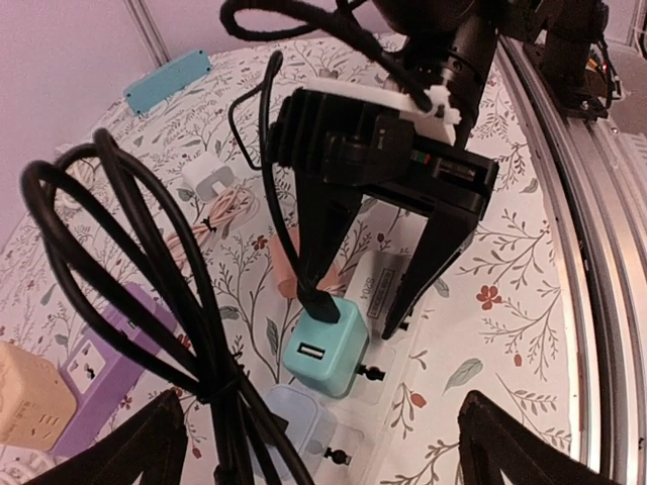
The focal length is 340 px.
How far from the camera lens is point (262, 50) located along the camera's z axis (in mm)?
559

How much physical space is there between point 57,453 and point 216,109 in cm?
44.4

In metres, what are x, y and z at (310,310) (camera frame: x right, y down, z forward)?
(-0.004, 0.032, 0.148)

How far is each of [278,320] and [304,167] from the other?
16.4cm

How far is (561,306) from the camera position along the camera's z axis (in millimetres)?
199

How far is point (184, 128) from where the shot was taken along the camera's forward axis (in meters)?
0.44

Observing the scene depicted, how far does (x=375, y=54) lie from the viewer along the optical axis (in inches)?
3.67

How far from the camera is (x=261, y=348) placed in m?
0.23

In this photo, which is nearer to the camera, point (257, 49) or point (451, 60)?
point (451, 60)

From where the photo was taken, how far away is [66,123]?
0.49 m

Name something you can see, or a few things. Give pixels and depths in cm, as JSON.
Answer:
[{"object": "pale blue charger", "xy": [298, 419], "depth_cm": 13.5}, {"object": "teal cube", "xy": [326, 349], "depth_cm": 14.3}]

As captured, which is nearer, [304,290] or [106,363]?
[304,290]

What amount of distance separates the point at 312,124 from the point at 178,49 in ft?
2.57

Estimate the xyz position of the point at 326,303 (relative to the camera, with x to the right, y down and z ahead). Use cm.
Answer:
(0.2, 2.8, 14.4)

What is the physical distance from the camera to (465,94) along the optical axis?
0.537 feet

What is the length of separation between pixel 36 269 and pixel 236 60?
0.47 metres

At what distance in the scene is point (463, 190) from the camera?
0.15m

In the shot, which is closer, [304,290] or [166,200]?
[166,200]
